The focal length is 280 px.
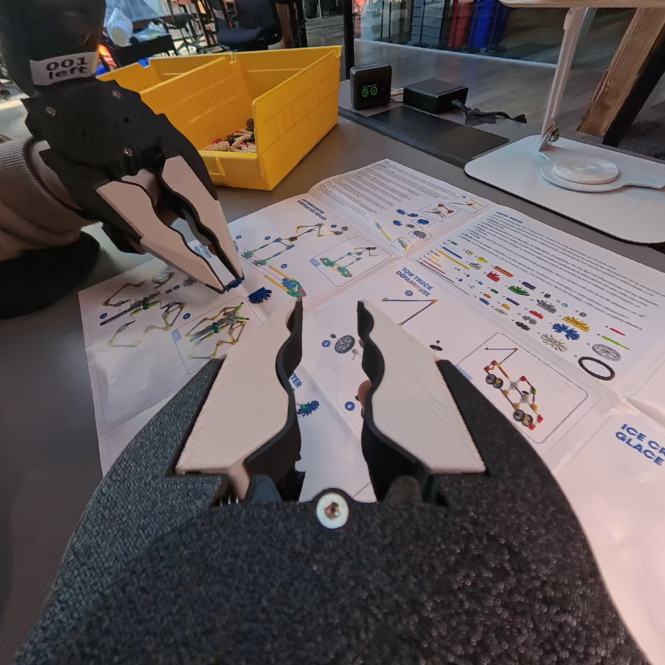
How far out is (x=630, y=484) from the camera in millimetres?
148

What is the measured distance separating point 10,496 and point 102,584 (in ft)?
0.730

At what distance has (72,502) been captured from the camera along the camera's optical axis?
17.2 centimetres

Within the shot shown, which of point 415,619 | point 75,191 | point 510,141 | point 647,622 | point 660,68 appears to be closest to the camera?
point 415,619

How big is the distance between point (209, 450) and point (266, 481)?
17 millimetres

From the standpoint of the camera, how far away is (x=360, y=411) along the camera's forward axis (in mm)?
188

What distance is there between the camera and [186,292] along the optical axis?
0.279 metres

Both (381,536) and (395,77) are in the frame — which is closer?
(381,536)

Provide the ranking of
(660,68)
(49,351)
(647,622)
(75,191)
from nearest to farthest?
(647,622) < (75,191) < (49,351) < (660,68)

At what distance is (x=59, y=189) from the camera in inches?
9.00

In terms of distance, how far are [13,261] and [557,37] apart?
5630mm

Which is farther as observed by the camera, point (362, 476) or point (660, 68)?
point (660, 68)

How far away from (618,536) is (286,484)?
0.557 feet

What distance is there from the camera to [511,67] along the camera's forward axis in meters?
2.966

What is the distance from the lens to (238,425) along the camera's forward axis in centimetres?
7.2

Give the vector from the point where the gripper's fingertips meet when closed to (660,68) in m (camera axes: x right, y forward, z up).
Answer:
(1.445, 1.076, 1.148)

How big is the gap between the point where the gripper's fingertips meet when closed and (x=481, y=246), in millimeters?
205

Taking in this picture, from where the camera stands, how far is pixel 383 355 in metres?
0.097

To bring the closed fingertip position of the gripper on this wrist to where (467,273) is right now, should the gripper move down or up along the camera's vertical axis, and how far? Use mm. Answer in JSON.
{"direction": "up", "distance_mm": 40}

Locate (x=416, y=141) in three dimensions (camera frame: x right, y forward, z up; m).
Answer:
(0.133, 0.442, 0.302)

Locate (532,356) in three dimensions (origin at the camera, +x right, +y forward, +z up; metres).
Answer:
(0.142, 0.199, -0.017)

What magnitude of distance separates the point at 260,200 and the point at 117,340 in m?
0.246

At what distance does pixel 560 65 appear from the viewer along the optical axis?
298mm

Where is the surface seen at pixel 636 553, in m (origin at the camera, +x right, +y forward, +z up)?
(0.144, 0.132, -0.105)

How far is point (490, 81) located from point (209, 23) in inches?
177.43

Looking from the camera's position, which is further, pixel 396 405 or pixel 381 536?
pixel 396 405

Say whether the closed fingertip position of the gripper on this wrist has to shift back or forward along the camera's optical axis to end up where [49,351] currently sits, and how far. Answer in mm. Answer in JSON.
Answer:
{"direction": "forward", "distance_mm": 97}
